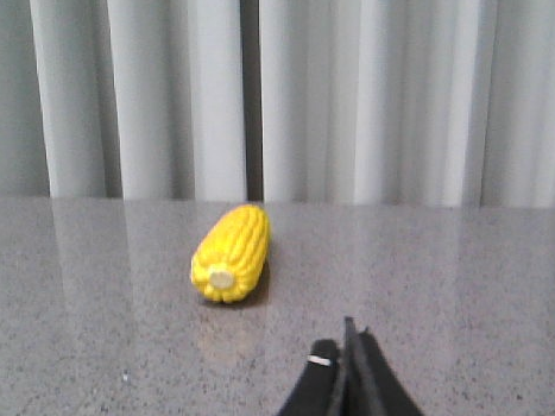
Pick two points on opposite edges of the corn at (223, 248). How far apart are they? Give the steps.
Physical span ≈ 5.2 cm
Edge pixels: (202, 240), (264, 265)
Span in pixels = sqrt((264 - 202)^2 + (265 - 240)^2) = 67 px
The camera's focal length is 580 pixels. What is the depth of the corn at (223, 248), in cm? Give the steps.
Depth = focal length * physical span / span in pixels = 580 * 5.2 / 67 = 45.0 cm
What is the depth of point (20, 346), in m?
0.368
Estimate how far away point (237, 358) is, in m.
0.360
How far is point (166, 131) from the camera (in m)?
0.728
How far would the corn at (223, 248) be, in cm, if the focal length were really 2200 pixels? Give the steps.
Depth = focal length * physical span / span in pixels = 2200 * 5.2 / 67 = 170.7 cm
